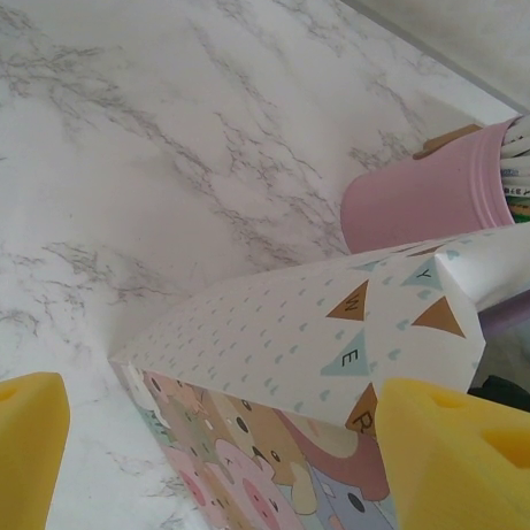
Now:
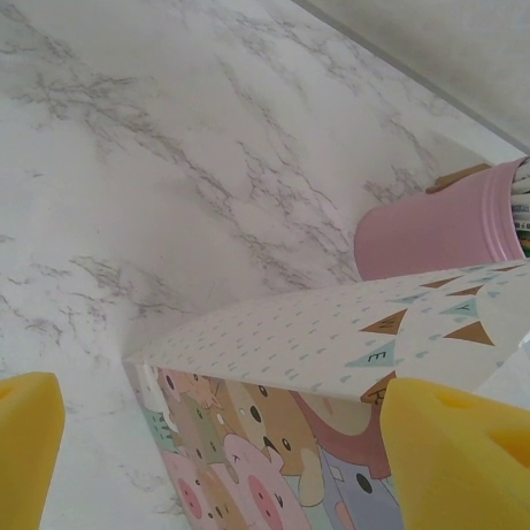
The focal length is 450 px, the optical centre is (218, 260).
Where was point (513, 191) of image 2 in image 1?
[502, 154]
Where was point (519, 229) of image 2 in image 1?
[508, 194]
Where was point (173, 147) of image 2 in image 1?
[146, 122]
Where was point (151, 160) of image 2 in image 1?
[123, 136]
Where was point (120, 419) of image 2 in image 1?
[104, 406]
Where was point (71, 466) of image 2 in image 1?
hidden
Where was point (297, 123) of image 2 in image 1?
[277, 90]
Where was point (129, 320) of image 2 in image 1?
[108, 305]
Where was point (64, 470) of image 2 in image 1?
hidden
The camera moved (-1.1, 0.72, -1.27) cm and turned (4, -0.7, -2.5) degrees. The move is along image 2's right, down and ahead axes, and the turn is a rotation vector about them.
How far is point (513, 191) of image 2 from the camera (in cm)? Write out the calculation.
In image 1: (502, 154)
Lens distortion: small
Corrected for the turn = (502, 154) rotated by (-4, 0.7, 2.5) degrees = (510, 198)
Shift in y = 198 − 191 = 7 px, too small to triangulate
Depth by eye ≈ 32.7 cm
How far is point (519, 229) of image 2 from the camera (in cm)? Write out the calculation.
In image 1: (508, 194)
Lens distortion: small
Corrected for the turn = (508, 194) rotated by (-4, 0.7, 2.5) degrees = (516, 238)
Shift in y = 238 − 229 = 9 px, too small to triangulate
Depth by eye ≈ 32.1 cm
